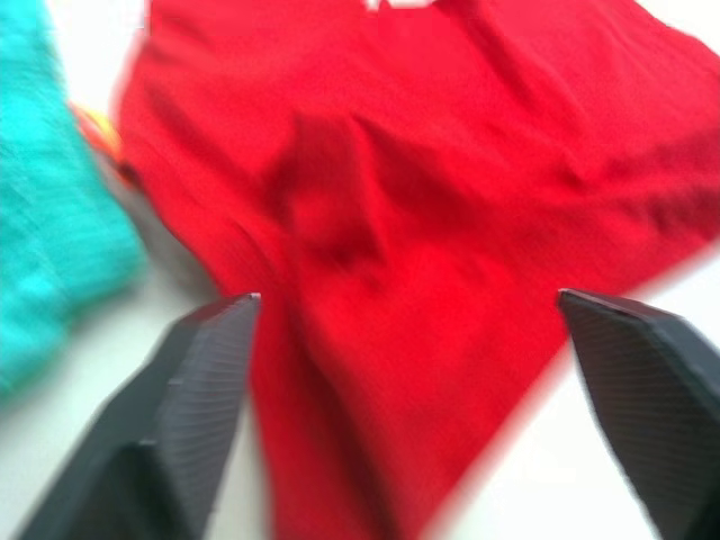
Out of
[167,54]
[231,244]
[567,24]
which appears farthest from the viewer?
[567,24]

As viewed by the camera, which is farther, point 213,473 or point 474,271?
point 474,271

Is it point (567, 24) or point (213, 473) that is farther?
point (567, 24)

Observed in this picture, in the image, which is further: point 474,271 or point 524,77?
point 524,77

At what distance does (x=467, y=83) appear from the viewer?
0.211 m

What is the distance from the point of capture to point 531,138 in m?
0.191

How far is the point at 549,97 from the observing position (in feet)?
0.745

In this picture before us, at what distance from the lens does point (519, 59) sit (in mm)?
232

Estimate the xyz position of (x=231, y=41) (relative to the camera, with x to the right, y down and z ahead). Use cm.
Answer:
(-6.2, -11.0, 21.3)

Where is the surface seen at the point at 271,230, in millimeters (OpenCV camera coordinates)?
(-27, -12, 137)

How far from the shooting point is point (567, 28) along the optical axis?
276mm

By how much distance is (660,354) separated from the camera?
0.068 meters

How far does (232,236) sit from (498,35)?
7.60 inches

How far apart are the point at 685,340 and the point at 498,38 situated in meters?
0.217

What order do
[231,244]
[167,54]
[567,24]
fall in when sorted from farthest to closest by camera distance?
[567,24], [167,54], [231,244]

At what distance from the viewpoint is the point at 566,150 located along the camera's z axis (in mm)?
202

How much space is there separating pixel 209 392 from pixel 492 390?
9.2 cm

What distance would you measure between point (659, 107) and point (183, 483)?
11.48 inches

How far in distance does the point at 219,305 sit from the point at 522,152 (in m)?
0.147

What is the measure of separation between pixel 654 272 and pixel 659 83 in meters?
0.146

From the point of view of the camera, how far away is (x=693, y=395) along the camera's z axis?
0.200 feet

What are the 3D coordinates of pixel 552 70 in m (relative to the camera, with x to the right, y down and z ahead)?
(0.104, -0.107, 0.237)

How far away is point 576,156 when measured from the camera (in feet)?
0.669
